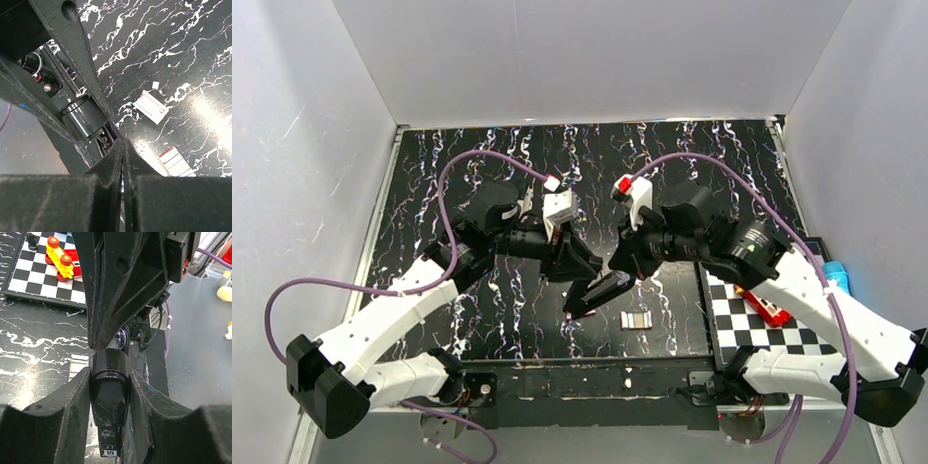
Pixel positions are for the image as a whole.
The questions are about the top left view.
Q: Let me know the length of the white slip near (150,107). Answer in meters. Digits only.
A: 0.064
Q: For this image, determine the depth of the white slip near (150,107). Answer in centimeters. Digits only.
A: 39.6
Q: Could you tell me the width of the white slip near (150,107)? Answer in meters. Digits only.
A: 0.039
